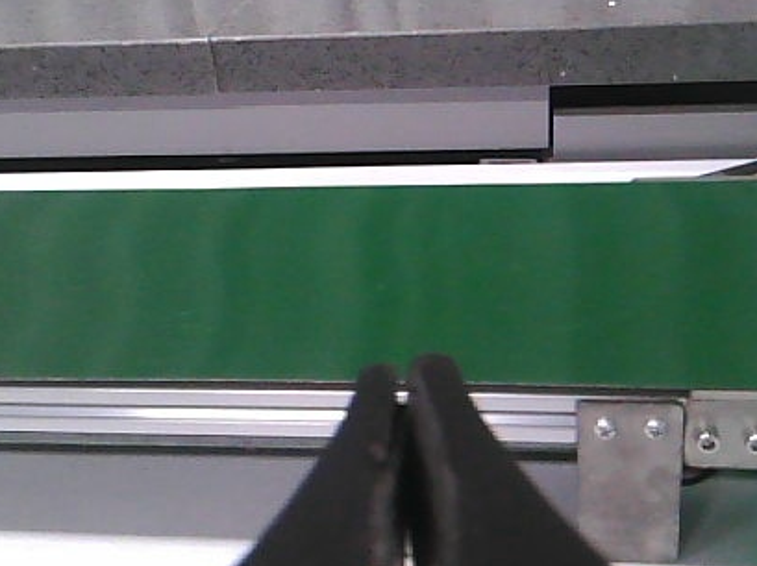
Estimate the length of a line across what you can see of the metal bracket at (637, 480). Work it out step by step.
True size ≈ 3.1 cm
Edge pixels: (580, 480), (680, 480)
Size in the image = 680 − 580 = 100 px
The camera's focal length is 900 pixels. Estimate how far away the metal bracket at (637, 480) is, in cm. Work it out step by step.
Depth = focal length × true size / size in the image = 900 × 3.1 / 100 = 27.9 cm
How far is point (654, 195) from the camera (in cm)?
39.8
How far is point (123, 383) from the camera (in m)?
0.316
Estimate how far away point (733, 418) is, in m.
0.278
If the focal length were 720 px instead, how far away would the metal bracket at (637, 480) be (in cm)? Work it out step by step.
Depth = focal length × true size / size in the image = 720 × 3.1 / 100 = 22.3 cm
